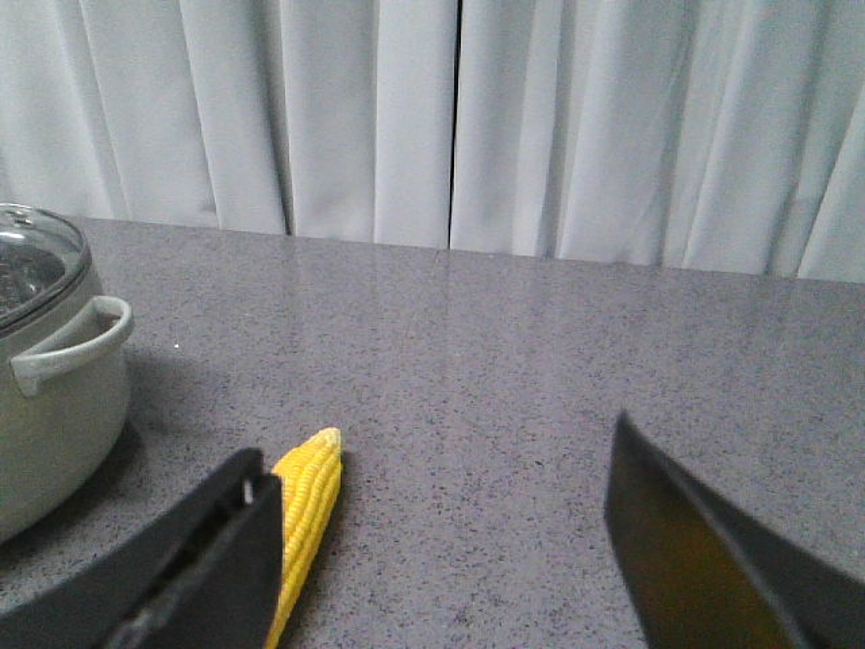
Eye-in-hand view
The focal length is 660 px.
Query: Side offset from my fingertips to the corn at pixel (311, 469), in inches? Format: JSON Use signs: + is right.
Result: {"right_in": -2.9}
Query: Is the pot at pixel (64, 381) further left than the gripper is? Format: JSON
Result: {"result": true}
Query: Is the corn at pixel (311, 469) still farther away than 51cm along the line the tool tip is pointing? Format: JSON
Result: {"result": false}
